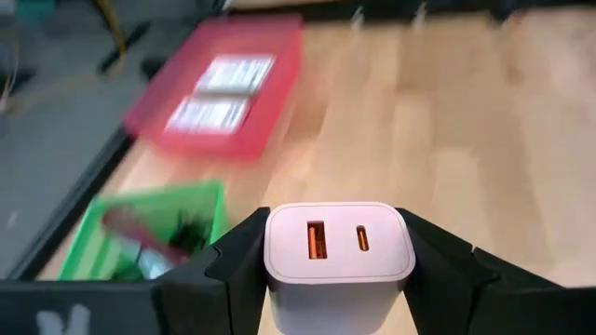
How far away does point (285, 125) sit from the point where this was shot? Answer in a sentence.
Point (285, 125) has a depth from the camera of 42.8 centimetres.
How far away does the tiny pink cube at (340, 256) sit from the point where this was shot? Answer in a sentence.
The tiny pink cube at (340, 256) has a depth from the camera of 8.0 centimetres.
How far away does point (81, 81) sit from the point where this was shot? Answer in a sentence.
Point (81, 81) has a depth from the camera of 247.4 centimetres.
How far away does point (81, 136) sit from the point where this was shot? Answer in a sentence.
Point (81, 136) has a depth from the camera of 199.8 centimetres.
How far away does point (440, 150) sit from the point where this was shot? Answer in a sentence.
Point (440, 150) has a depth from the camera of 35.1 centimetres.
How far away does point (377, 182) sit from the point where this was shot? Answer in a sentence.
Point (377, 182) has a depth from the camera of 33.9 centimetres.
